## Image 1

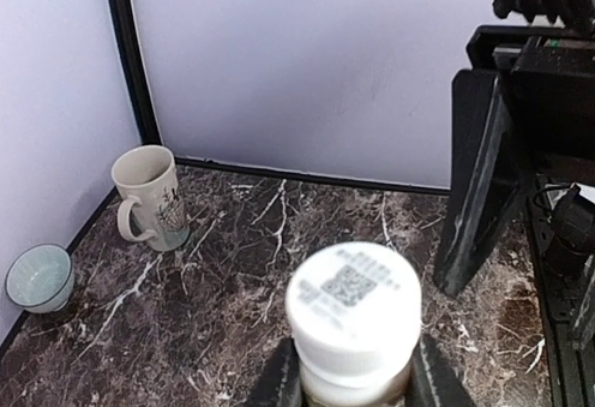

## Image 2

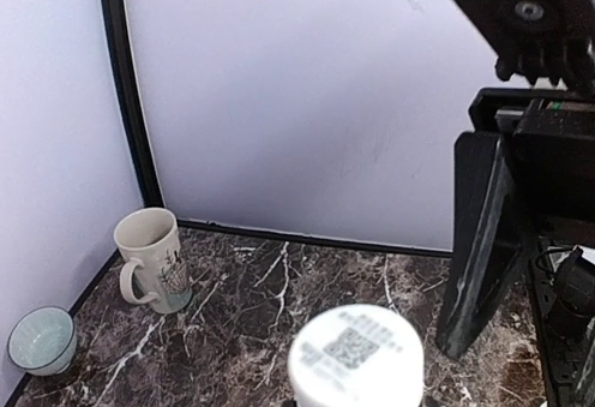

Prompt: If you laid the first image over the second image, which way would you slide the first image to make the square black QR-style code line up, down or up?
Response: down

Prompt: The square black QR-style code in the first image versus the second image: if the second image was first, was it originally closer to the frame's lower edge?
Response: yes

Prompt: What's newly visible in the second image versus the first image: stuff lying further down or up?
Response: up

